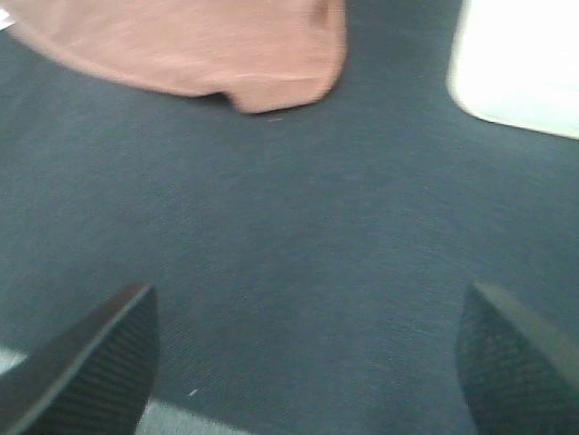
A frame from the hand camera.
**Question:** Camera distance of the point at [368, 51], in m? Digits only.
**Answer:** 0.413

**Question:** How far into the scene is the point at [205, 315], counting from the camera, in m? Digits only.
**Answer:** 0.340

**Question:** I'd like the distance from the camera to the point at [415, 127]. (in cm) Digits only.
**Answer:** 38.6

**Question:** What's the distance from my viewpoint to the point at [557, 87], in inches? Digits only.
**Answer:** 13.0

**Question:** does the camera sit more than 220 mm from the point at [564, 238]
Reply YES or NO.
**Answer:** YES

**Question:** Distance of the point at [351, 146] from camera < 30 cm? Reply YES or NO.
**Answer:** NO

